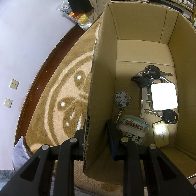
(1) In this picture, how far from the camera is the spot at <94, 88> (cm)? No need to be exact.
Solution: 8
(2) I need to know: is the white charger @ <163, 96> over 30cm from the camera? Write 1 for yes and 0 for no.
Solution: 0
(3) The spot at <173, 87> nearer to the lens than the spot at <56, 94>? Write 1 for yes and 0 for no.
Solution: 1
